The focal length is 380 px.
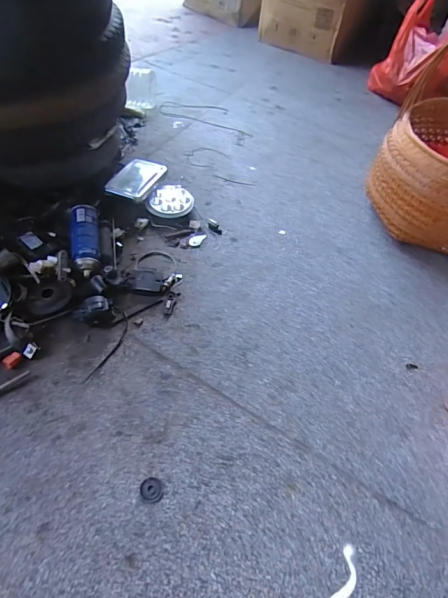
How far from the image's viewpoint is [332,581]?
0.616 meters

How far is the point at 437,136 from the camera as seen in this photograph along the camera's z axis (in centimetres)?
113.4

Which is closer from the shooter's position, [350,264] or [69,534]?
[69,534]

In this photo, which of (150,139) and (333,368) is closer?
(333,368)

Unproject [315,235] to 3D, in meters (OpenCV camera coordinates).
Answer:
(0.259, -0.181, 1.077)

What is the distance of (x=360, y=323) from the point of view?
911mm

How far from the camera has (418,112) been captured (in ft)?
3.511

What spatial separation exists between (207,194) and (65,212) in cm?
40.8

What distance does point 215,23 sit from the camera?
6.347ft

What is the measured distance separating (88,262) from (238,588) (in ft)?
2.318

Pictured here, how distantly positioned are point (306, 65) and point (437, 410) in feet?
5.145

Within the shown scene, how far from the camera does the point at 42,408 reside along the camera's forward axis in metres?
0.744

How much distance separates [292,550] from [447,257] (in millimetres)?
848

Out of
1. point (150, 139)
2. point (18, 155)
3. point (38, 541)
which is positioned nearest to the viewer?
point (38, 541)

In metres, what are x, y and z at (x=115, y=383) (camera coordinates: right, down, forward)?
(-0.223, 0.173, 0.781)

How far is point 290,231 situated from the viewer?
3.551 feet

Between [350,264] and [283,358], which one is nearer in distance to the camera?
[283,358]

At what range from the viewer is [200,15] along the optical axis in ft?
6.453

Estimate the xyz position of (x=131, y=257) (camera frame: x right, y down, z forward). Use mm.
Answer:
(-238, -108, 977)

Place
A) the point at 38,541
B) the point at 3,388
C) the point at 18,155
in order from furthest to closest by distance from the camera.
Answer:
1. the point at 18,155
2. the point at 3,388
3. the point at 38,541

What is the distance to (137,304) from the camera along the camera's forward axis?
2.880ft

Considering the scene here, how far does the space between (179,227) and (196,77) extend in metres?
0.895

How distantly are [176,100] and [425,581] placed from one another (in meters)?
1.550
